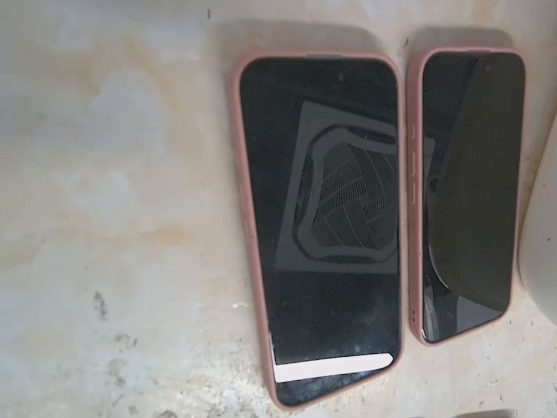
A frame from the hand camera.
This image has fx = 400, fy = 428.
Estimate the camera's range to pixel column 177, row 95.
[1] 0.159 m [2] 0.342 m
1

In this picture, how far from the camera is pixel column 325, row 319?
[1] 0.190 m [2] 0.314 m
1

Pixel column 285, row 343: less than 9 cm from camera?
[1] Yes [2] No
2

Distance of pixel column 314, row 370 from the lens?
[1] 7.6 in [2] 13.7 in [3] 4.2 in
1

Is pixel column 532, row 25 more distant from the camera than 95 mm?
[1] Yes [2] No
1

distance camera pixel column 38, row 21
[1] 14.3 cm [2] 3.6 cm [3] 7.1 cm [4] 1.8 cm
1

